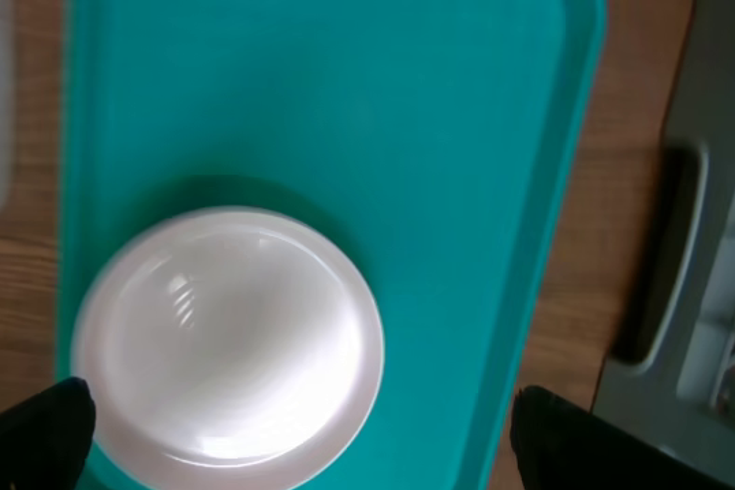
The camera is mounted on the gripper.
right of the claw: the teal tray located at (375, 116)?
Yes.

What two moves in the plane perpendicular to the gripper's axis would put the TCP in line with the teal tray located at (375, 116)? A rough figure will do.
Right by 4 cm, then up by 2 cm.

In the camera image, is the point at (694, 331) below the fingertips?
No.

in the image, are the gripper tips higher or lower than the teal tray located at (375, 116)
Lower.

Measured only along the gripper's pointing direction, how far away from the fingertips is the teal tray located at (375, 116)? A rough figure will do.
21 cm.

